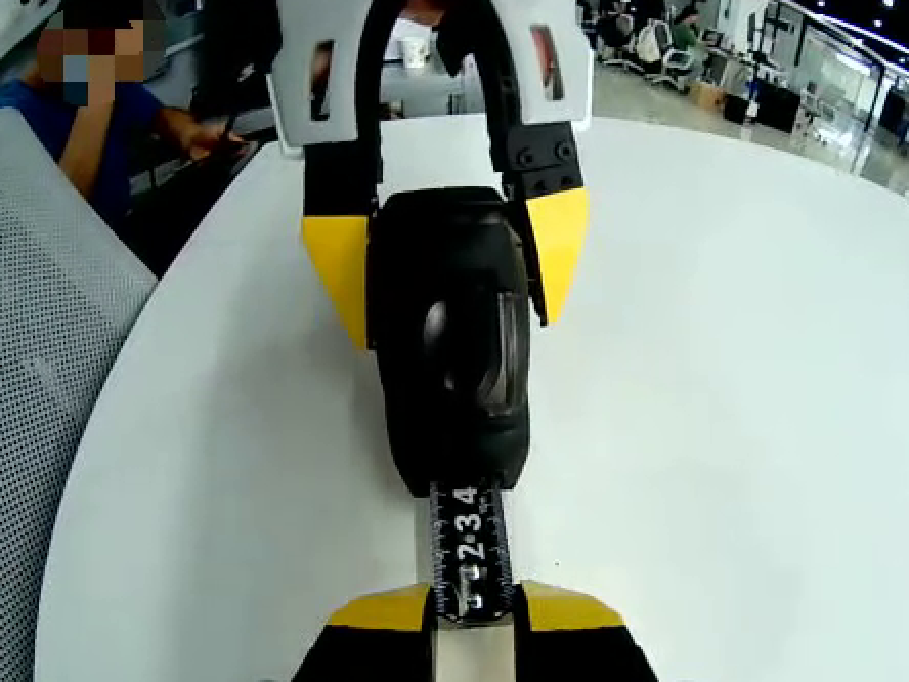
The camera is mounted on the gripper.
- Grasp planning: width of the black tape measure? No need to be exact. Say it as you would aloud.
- two centimetres
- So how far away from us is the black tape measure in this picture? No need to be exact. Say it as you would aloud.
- twelve centimetres
